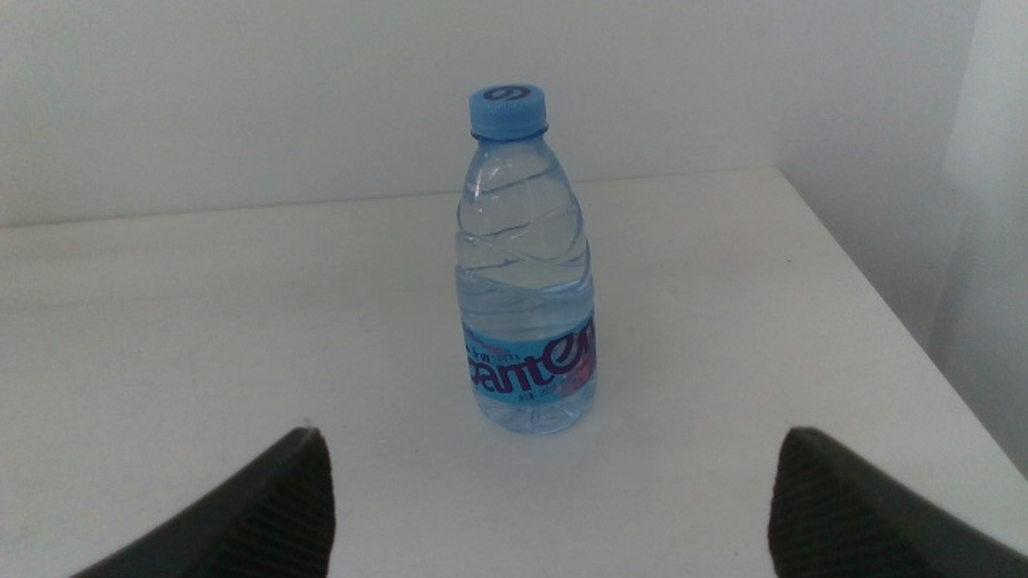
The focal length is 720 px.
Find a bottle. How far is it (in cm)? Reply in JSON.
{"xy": [522, 246], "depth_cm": 31.5}
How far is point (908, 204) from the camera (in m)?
0.660
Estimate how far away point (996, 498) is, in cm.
30.8
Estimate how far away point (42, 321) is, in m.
0.497
